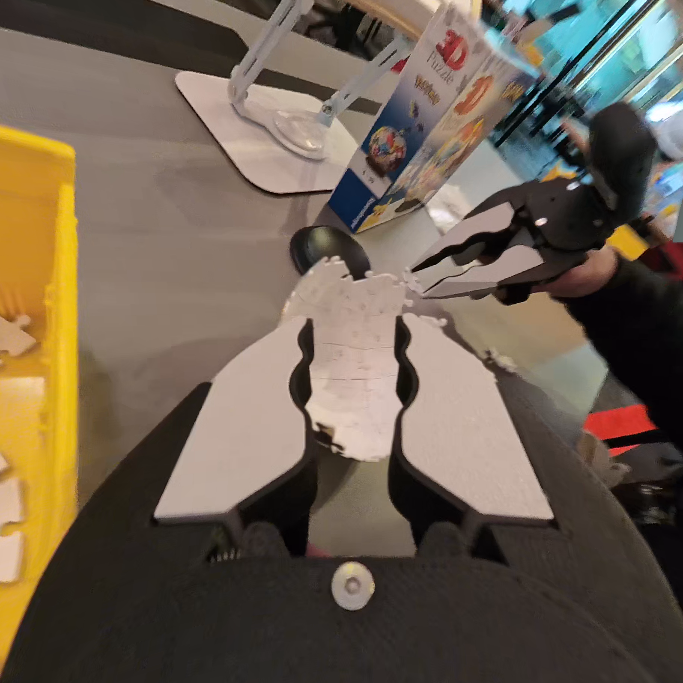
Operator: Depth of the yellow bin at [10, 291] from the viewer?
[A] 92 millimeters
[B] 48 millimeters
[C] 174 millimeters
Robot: [C]
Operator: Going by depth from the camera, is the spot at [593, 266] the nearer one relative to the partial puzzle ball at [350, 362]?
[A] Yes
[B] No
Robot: [B]
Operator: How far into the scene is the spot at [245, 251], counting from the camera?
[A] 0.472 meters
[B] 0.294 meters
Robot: [B]
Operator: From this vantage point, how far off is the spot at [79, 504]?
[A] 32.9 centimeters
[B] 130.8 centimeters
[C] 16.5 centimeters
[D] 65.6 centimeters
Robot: [C]
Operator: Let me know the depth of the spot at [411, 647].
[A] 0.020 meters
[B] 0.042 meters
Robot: [B]
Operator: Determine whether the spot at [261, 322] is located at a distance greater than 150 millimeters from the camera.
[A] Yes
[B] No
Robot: [A]
